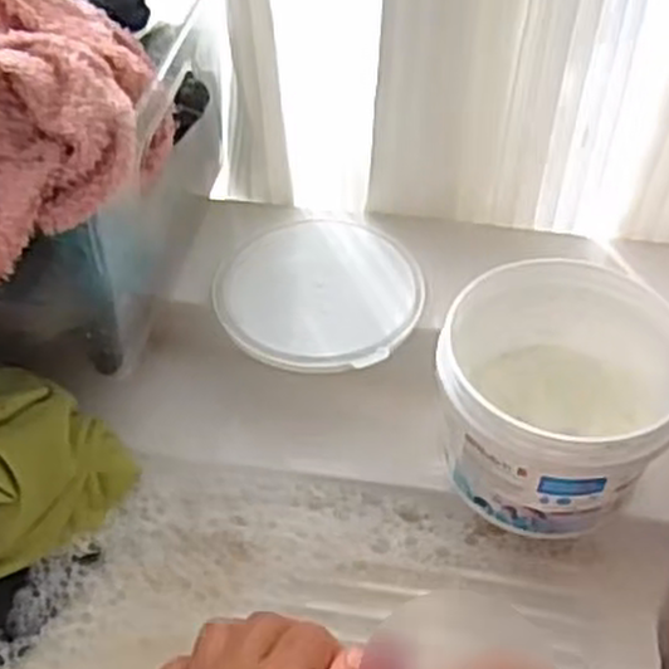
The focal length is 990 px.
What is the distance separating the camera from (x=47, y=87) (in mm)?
426

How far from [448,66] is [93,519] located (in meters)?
0.318

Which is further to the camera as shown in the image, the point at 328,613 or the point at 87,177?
the point at 328,613

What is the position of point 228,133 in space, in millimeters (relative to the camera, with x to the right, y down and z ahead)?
(-73, -137, 682)

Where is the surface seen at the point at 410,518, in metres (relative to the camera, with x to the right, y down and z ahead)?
(0.043, 0.105, 0.558)

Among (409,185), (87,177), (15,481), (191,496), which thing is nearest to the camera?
(87,177)

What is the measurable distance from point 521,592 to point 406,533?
0.231 feet

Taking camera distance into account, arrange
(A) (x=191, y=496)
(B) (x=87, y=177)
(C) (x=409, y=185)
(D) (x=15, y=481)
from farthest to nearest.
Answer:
(C) (x=409, y=185), (A) (x=191, y=496), (D) (x=15, y=481), (B) (x=87, y=177)

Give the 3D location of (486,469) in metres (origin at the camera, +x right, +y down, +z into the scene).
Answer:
(0.080, 0.072, 0.519)

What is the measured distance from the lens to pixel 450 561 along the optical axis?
547 mm

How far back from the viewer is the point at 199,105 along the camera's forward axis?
0.573 metres

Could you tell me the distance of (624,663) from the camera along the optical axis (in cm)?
50.8

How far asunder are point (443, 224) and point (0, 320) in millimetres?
308

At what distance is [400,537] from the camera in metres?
0.549

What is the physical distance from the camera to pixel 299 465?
1.888 feet

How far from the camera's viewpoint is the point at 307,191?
0.672 metres

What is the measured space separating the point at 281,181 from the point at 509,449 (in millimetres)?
268

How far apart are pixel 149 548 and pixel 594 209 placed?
351 mm

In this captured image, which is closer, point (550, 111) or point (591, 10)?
point (591, 10)

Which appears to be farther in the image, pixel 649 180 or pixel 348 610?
pixel 649 180

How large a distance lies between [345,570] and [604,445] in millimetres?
162

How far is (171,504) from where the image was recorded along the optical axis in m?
0.559

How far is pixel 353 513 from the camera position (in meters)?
0.558
